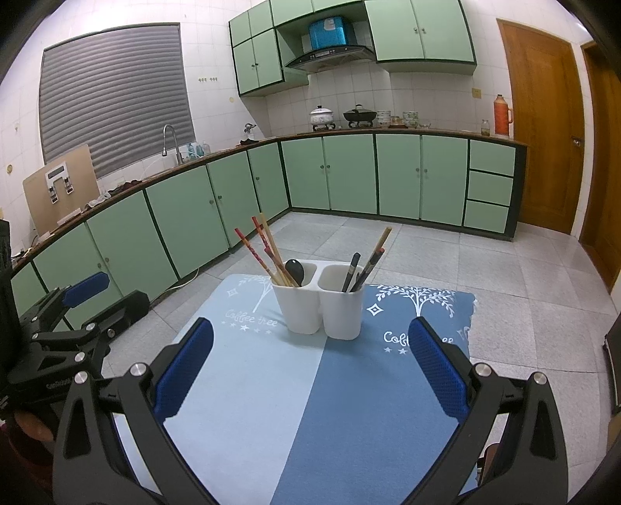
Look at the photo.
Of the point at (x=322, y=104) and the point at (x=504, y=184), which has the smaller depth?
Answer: the point at (x=504, y=184)
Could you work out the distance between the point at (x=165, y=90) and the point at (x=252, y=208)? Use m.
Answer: ~1.44 m
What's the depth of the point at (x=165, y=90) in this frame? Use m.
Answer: ~1.43 m
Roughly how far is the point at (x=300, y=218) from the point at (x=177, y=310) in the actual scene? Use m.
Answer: ~1.40 m
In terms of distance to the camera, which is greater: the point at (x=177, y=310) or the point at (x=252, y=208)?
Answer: the point at (x=252, y=208)
